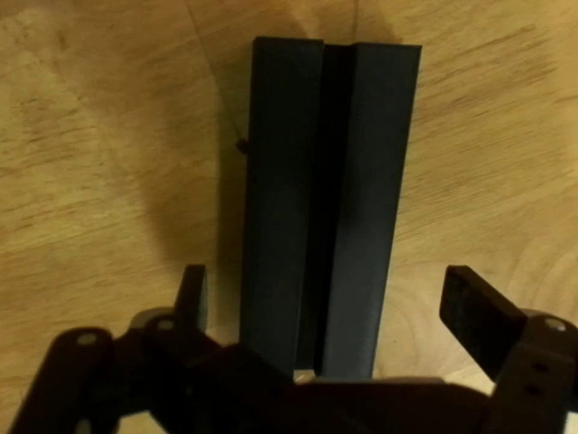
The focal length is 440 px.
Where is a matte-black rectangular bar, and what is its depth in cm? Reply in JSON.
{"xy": [386, 62], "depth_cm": 16.3}
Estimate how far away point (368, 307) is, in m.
0.197
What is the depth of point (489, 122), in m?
0.194
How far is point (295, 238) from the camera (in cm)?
18.6
